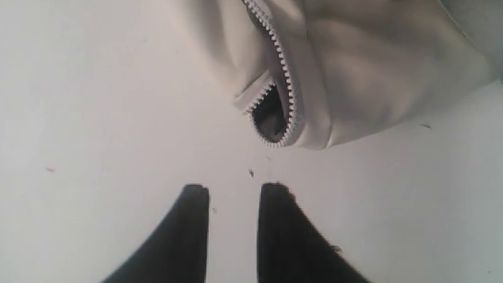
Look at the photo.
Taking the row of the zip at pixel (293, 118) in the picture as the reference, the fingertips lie below it.
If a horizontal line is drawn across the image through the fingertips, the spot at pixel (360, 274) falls below it.
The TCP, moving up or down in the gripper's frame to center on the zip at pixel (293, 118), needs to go 0.9 inches down.
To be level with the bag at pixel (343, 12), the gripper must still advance 6.4 inches.
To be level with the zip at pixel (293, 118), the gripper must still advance 4.3 inches.
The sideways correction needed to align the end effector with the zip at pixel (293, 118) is 1.2 inches to the right.
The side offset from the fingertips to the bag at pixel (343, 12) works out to 2.5 inches to the right.
